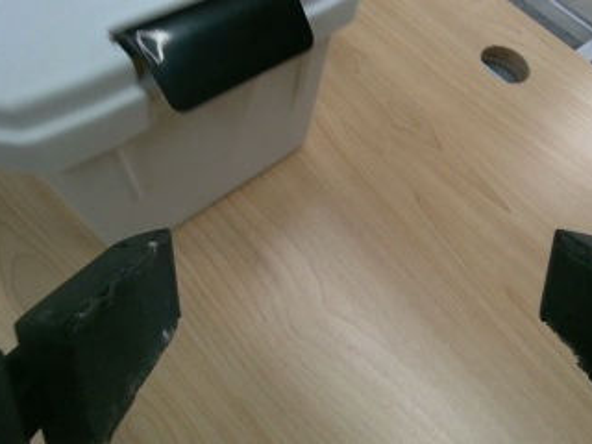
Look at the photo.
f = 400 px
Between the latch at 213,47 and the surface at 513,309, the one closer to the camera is the latch at 213,47.
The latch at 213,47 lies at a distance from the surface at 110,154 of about 6.3 cm.
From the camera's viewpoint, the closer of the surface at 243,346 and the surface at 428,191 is the surface at 243,346.
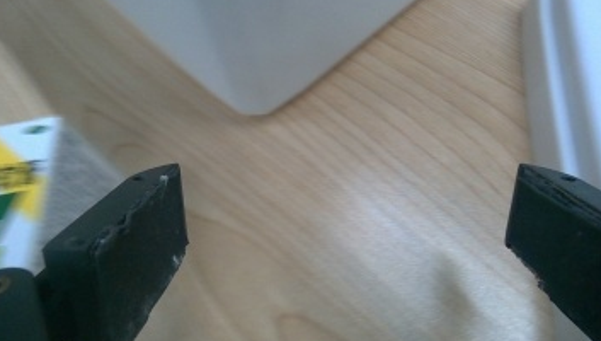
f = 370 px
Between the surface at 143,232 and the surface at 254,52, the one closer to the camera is the surface at 143,232.
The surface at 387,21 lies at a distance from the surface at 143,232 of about 14.8 cm.
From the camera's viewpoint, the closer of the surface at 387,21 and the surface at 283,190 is the surface at 283,190.
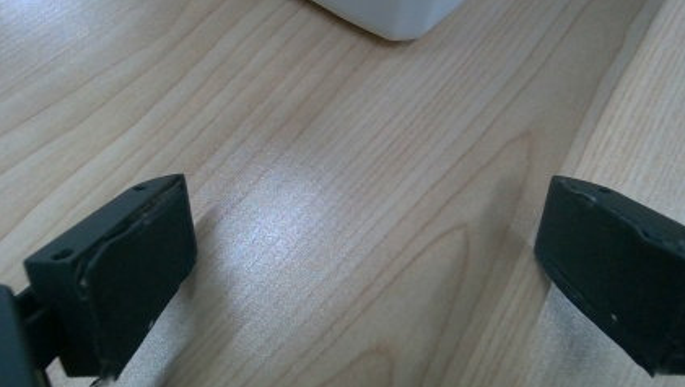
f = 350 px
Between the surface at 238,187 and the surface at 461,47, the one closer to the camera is the surface at 238,187.
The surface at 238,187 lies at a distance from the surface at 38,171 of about 6.1 cm.
